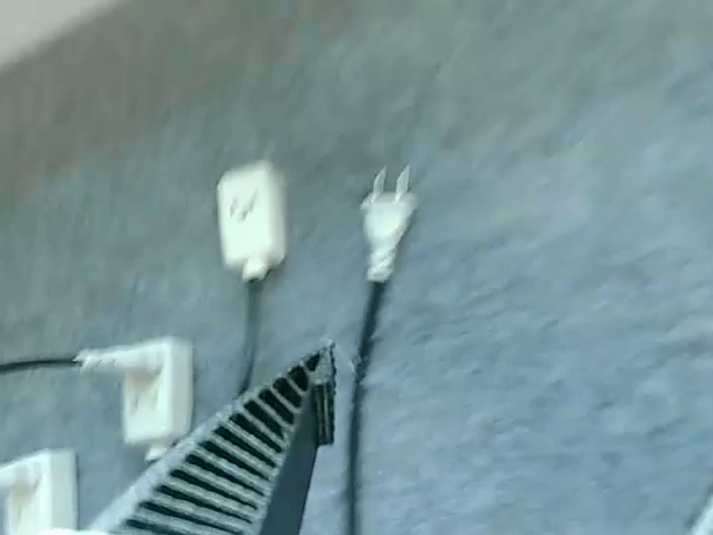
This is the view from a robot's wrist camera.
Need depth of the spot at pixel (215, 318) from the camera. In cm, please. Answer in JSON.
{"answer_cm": 31.9}

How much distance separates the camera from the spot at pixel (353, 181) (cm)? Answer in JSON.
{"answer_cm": 31.2}

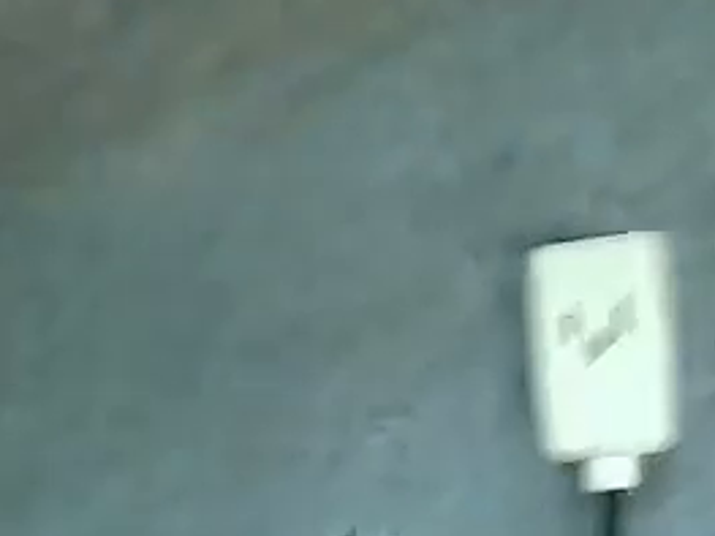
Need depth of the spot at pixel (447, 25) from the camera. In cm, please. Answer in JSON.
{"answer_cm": 33.6}

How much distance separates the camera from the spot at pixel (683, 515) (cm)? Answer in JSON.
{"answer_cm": 28.0}

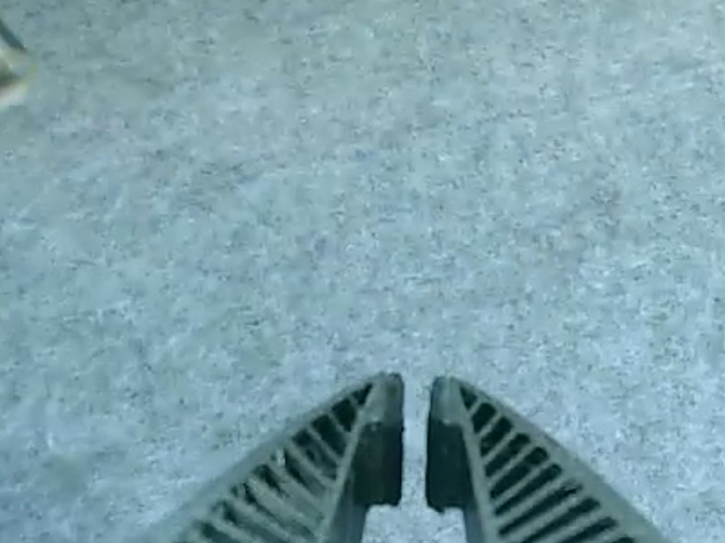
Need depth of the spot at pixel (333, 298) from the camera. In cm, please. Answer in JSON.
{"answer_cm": 29.1}

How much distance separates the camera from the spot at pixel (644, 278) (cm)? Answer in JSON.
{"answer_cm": 30.4}

